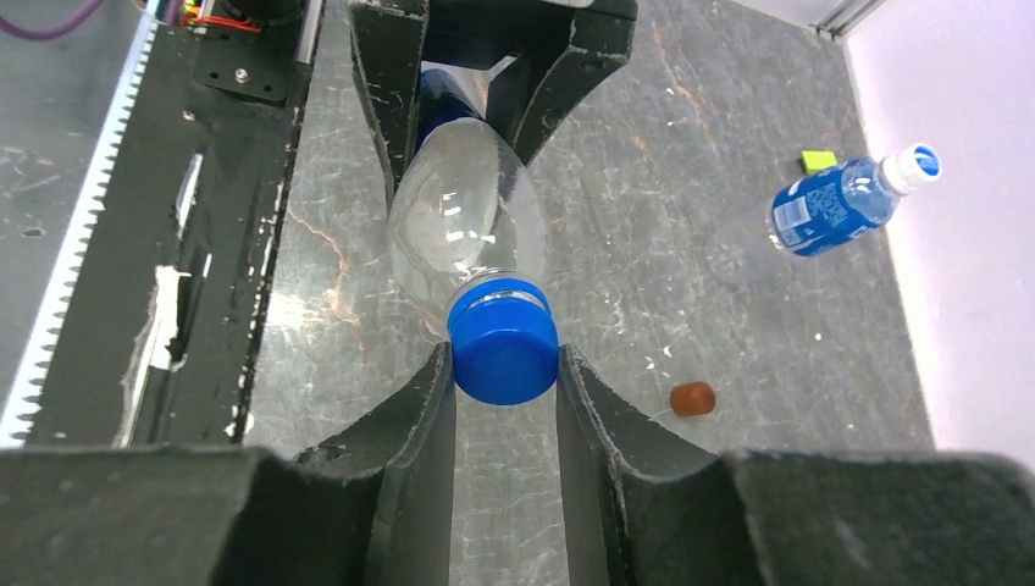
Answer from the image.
Input: Is the claim 'the blue cap at x=501, y=329 is nearer the camera than the bottle at x=839, y=204' false?
Output: No.
Input: Suppose a radar at the camera lens pinged once. Would the echo off the blue cap at x=501, y=329 arrive before the echo off the bottle at x=839, y=204?
Output: Yes.
Input: With x counting up from the image's left edge, would assigning the blue cap at x=501, y=329's x to the bottle at x=839, y=204 by mistake give an x that is too large or too small?
Output: Too small.
Input: From the camera, which is not to the right of the other, the bottle at x=839, y=204 or the blue cap at x=501, y=329?
Output: The blue cap.
Input: Which is more likely to get stuck when fed through a small hole, the blue cap at x=501, y=329 or the bottle at x=839, y=204?
Output: The bottle.
